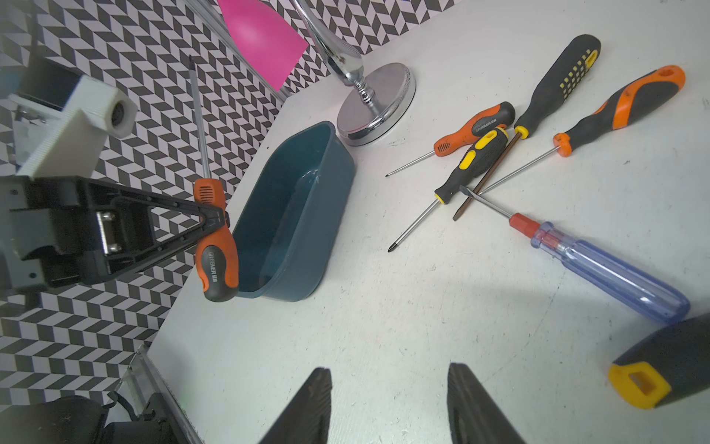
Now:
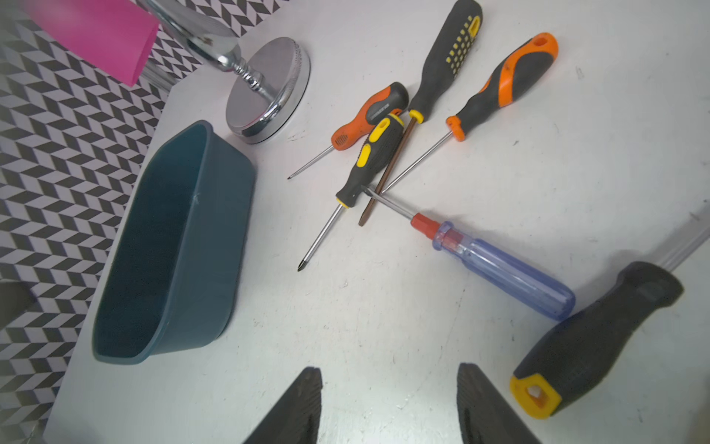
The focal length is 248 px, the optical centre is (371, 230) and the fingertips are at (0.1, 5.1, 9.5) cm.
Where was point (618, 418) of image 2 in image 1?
out of view
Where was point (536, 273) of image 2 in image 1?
[646, 277]
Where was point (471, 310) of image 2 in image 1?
[565, 306]
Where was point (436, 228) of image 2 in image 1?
[537, 227]
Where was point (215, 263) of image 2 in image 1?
[318, 234]
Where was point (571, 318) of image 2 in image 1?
[684, 322]
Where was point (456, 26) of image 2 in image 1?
[573, 58]
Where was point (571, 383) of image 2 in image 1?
[684, 376]
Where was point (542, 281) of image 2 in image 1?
[652, 284]
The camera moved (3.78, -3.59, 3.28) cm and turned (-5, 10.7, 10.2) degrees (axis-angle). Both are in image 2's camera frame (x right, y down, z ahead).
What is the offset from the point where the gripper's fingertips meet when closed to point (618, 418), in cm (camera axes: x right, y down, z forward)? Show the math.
In image 1: out of view, so can't triangulate
Estimated depth ≈ 11.2 cm
Right of the camera ≈ 11.2 cm
Down from the camera ≈ 8.0 cm
From the fingertips = (right, down, depth) − fingertips = (11.2, 8.0, 11.2) − (0.1, 5.1, 9.5) = (11.1, 2.9, 1.7) cm
Between the fingers? no
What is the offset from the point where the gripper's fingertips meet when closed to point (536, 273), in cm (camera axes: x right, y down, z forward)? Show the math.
In image 1: (646, 277)
Lens distortion: small
With the camera's turn undone = (646, 277) rotated by (5, -10.7, -10.2) degrees = (560, 212)
Parallax in y = 212 − 273 = -61 px
Pixels from centre = 212 − 230 = -18 px
Depth = (focal length × move down − pixels from centre × move ahead) / parallax = (248 × (-3.59) − (-18) × 3.28) / (-61) = (-890.32 − (-59.04)) / (-61) = -831.28 / (-61) = 13.6 cm
Right of the camera ≈ 9.0 cm
Down from the camera ≈ 2.2 cm
From the fingertips = (right, down, depth) − fingertips = (9.0, 2.2, 13.6) − (0.1, 5.1, 9.5) = (8.9, -2.9, 4.1) cm
Between the fingers? no
